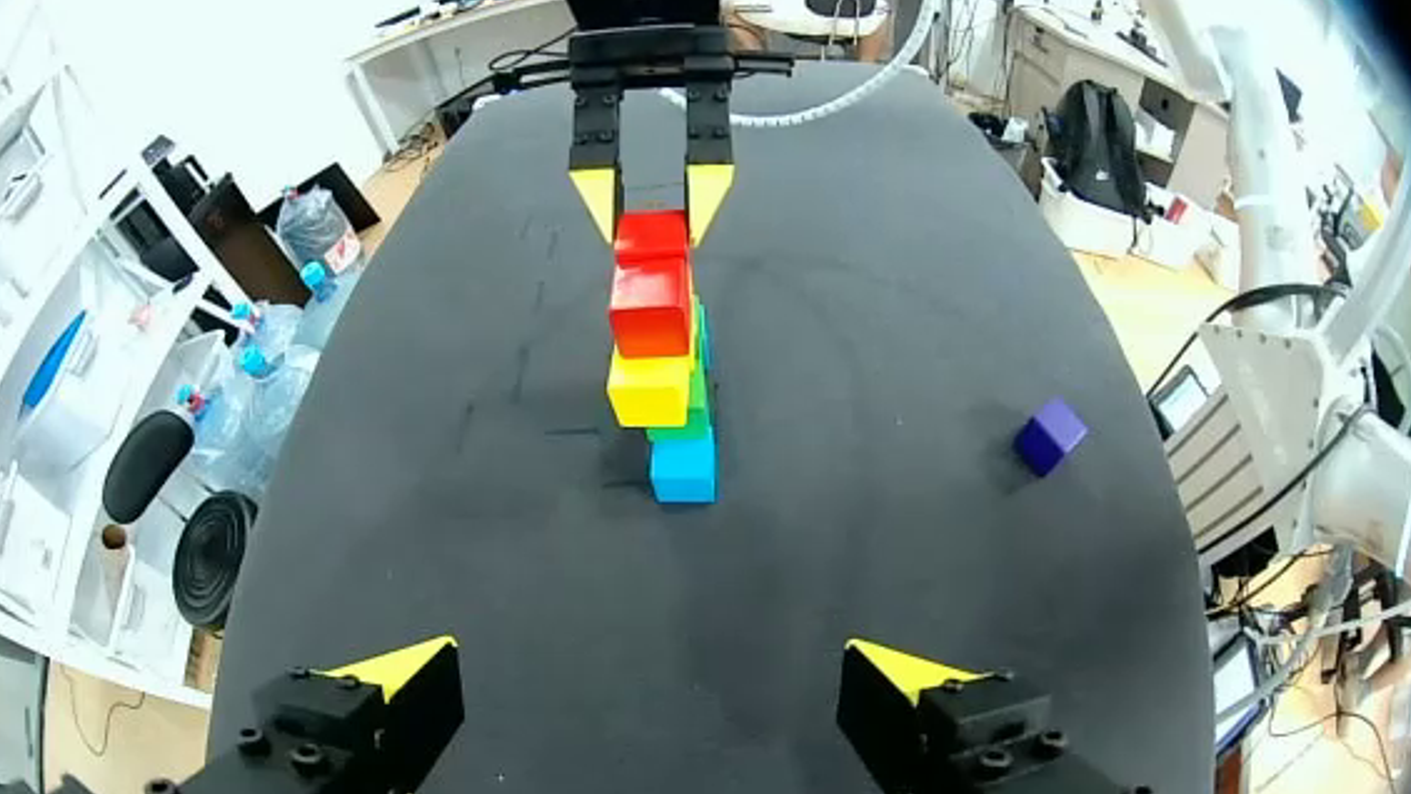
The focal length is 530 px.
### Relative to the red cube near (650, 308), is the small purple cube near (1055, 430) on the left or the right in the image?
right

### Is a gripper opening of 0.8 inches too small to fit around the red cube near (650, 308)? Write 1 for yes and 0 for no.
1

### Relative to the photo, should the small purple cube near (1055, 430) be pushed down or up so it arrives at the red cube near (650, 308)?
up

